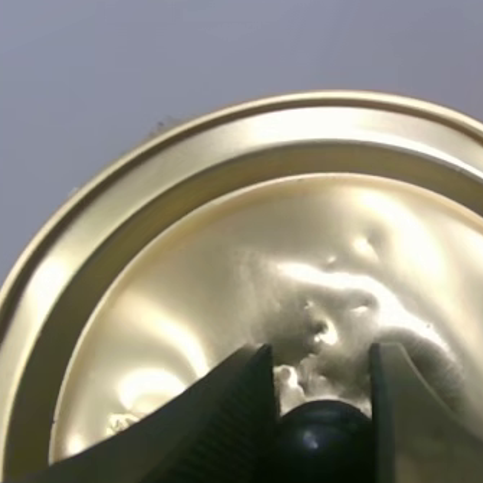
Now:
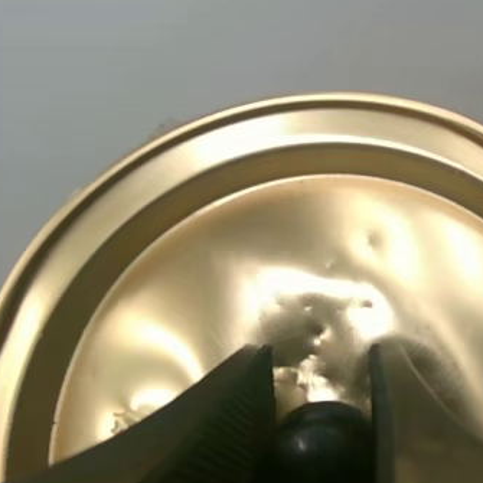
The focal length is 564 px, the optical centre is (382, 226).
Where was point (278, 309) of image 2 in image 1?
moved
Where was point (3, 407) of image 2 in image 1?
moved
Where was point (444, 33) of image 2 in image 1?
out of view
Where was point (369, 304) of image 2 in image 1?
moved
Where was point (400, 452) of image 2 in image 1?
on the gripper
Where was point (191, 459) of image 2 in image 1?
on the gripper
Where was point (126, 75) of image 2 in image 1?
out of view
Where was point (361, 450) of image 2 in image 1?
on the gripper
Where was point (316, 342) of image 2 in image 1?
moved
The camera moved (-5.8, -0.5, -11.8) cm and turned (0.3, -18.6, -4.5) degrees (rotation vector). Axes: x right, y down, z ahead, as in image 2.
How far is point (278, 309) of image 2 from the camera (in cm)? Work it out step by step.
In image 1: it moved, so can't triangulate
Estimated depth ≈ 14.5 cm
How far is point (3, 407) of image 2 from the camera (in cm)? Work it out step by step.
In image 1: it moved, so can't triangulate
Estimated depth ≈ 13.4 cm
